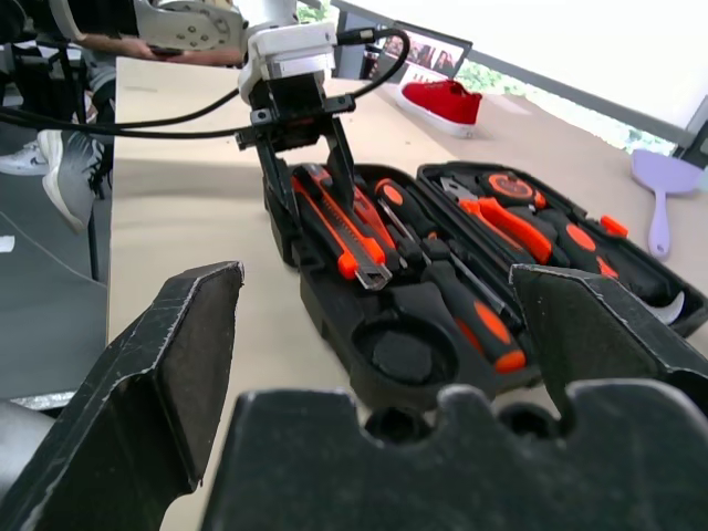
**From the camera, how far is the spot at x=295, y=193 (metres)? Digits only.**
0.327

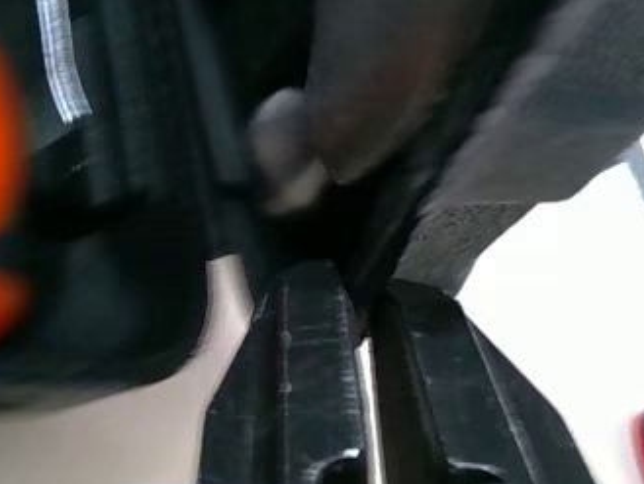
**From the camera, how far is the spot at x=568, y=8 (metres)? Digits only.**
0.082

